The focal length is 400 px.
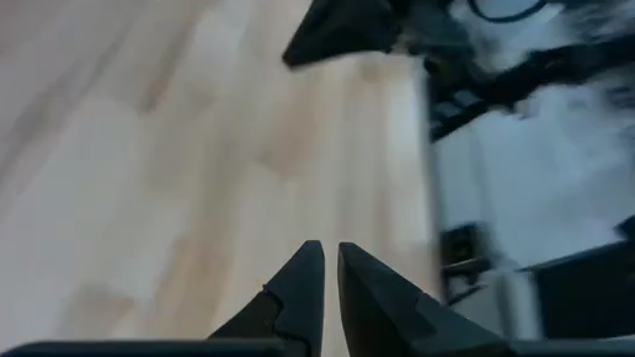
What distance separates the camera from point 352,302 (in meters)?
0.09

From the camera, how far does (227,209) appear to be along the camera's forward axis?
11.47 inches

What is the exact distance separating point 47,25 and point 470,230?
0.41m

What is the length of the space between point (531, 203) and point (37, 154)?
10.921ft

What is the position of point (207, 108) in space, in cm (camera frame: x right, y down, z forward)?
(-9.0, -5.7, 32.2)

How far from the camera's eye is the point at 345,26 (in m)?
0.29

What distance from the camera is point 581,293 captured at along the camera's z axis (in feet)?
7.02

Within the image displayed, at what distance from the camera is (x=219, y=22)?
380 millimetres

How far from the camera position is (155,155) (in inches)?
10.75

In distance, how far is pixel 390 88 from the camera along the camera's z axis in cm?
54.3

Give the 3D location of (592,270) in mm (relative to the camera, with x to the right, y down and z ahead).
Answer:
(1451, 487, 2162)

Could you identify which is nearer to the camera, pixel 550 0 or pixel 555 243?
pixel 550 0

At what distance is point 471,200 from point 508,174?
736mm

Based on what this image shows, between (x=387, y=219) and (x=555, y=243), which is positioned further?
(x=555, y=243)

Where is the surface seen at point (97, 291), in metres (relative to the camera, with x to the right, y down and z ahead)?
(-0.123, 0.063, 0.212)

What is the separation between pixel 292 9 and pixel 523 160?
3.34 m

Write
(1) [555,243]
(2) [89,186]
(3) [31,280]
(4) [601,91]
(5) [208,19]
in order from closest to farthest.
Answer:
(3) [31,280] < (2) [89,186] < (5) [208,19] < (1) [555,243] < (4) [601,91]

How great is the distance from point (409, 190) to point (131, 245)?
1.034 feet

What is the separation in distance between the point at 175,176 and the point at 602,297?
7.921 ft

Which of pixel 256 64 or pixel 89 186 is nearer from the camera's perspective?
pixel 89 186

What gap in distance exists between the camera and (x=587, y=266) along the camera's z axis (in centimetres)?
220.0

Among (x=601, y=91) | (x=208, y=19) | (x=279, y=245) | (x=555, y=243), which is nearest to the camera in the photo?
(x=279, y=245)

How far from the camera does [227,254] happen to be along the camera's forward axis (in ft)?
0.90
